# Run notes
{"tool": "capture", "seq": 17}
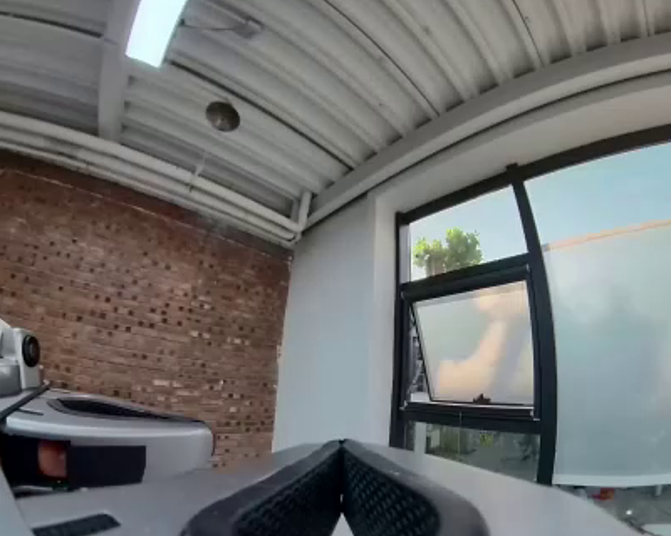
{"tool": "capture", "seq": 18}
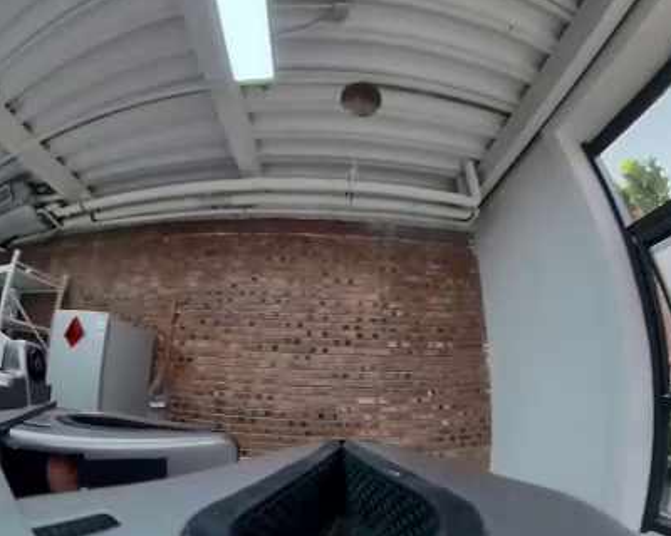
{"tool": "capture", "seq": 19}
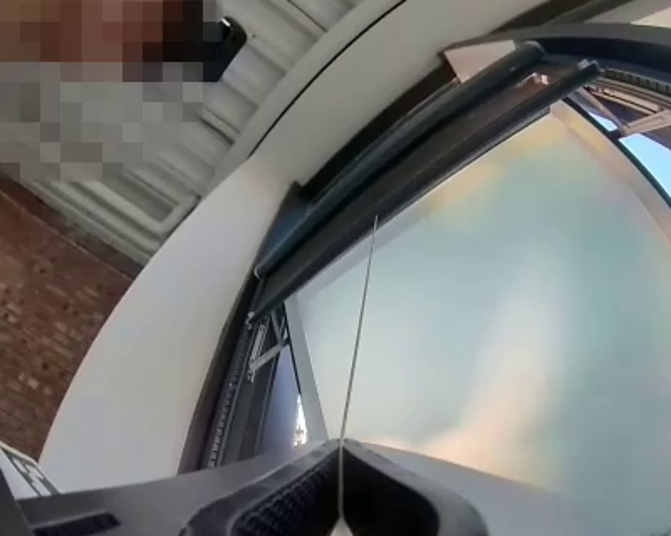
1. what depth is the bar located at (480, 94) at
It's about 0.39 metres away.
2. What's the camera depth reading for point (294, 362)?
Close to 0.61 metres.
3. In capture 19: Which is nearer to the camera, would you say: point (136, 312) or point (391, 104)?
Point (136, 312) is in front.
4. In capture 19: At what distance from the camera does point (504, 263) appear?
Around 0.39 metres.
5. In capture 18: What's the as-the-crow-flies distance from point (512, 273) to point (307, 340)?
~1.51 metres
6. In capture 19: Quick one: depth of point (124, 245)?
Approximately 1.46 metres.
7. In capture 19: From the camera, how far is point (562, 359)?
It's about 0.28 metres away.
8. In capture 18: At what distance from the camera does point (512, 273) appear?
Depth: 1.54 metres.
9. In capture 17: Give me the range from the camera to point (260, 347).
I'd say 2.11 metres.
